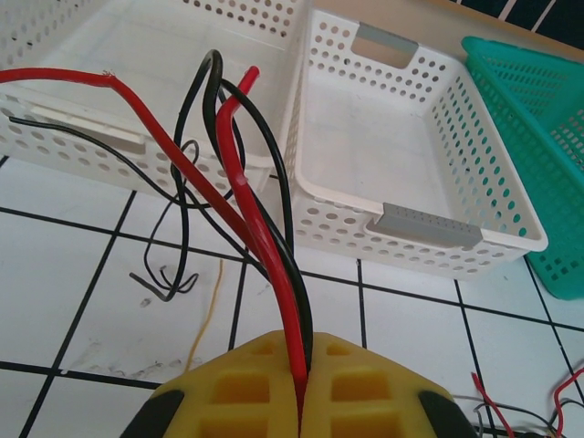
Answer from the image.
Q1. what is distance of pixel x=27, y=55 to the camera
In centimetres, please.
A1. I'd estimate 33.8 cm.

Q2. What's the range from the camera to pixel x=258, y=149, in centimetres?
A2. Close to 36.1 cm.

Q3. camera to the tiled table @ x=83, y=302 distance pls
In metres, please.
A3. It's about 0.234 m away.

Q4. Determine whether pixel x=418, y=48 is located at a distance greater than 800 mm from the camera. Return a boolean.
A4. false

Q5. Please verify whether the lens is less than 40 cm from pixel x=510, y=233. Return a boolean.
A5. true

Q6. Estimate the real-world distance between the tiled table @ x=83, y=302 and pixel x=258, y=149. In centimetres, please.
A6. About 20.6 cm.

